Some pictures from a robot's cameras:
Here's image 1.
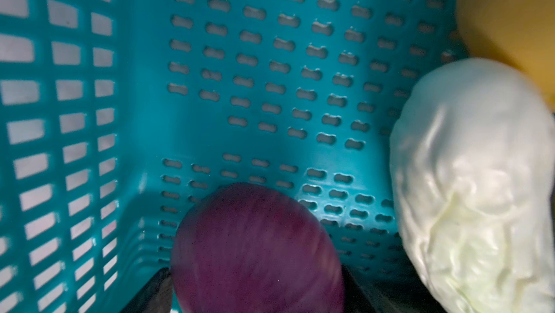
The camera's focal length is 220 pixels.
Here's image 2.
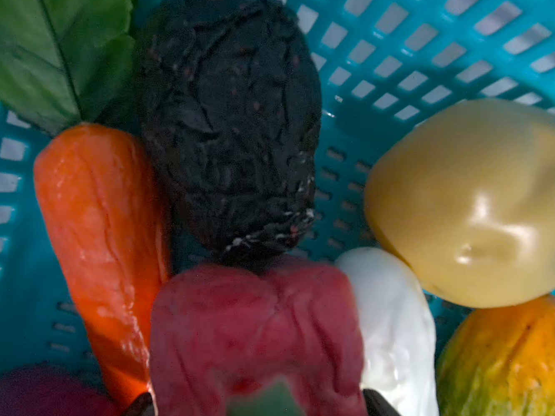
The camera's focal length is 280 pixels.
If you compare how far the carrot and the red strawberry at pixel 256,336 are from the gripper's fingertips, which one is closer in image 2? The red strawberry
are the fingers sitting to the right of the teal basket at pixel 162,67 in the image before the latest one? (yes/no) Yes
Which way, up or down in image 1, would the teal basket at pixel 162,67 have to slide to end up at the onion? Down
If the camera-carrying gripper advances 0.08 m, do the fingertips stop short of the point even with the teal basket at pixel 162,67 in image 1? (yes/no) No
